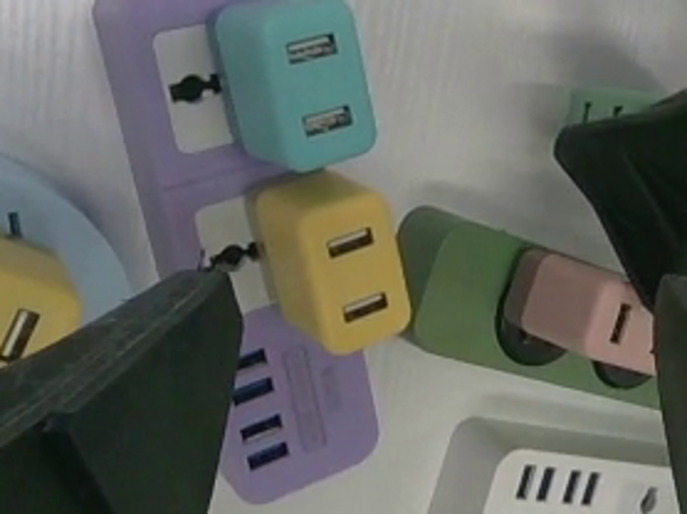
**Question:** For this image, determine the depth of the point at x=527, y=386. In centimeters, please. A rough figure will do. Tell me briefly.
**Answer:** Estimated at 38 cm.

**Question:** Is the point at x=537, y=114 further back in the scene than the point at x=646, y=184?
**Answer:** Yep.

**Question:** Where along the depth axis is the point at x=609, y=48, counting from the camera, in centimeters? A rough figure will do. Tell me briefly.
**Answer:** Depth: 36 cm.

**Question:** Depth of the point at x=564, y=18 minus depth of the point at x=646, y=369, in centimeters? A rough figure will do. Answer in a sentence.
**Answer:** It's 5 cm deeper.

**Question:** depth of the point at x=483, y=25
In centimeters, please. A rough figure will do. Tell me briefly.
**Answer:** Roughly 33 cm.

